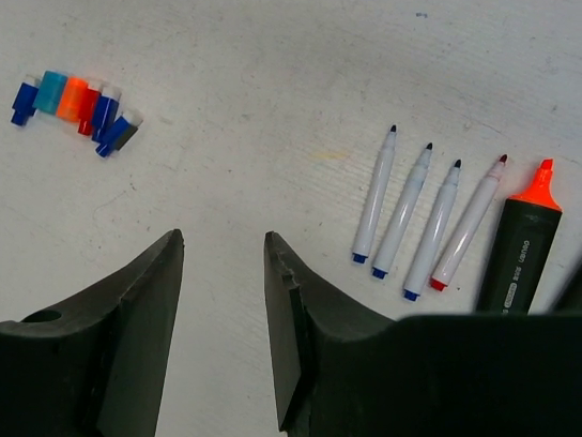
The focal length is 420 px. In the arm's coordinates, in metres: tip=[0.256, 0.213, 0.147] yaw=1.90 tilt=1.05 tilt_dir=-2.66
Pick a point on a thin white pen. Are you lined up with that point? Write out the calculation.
Thin white pen: pixel (402, 213)
Where the gripper would land if lowered straight down: (283, 248)
Gap right in the image ≈ 0.075 m
Gap up in the image ≈ 0.021 m
Image right, in the arm's axes = (cos(yaw), sin(yaw)) = (cos(1.90), sin(1.90)) = (-0.323, 0.946)
Image up, in the arm's axes = (-sin(yaw), cos(yaw)) = (-0.946, -0.323)
Move = gap right × image right + gap up × image up = 0.075 × (-0.323, 0.946) + 0.021 × (-0.946, -0.323) = (-0.044, 0.064) m
Goal = tip + move = (0.256, 0.213) + (-0.044, 0.064) = (0.212, 0.277) m
Length of the move = √((-0.044)² + 0.064²) = 0.078 m
Lined up (within 0.02 m)? 0.078 ≥ 0.02, so no
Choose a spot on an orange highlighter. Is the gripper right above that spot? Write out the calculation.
Orange highlighter: pixel (531, 216)
Where the gripper would land if lowered straight down: (283, 248)
Gap right in the image ≈ 0.140 m
Gap up in the image ≈ 0.017 m
Image right, in the arm's axes = (cos(yaw), sin(yaw)) = (cos(1.90), sin(1.90)) = (-0.323, 0.946)
Image up, in the arm's axes = (-sin(yaw), cos(yaw)) = (-0.946, -0.323)
Move = gap right × image right + gap up × image up = 0.140 × (-0.323, 0.946) + 0.017 × (-0.946, -0.323) = (-0.061, 0.127) m
Goal = tip + move = (0.256, 0.213) + (-0.061, 0.127) = (0.195, 0.340) m
Length of the move = √((-0.061)² + 0.127²) = 0.141 m
Lined up (within 0.02 m)? 0.141 ≥ 0.02, so no
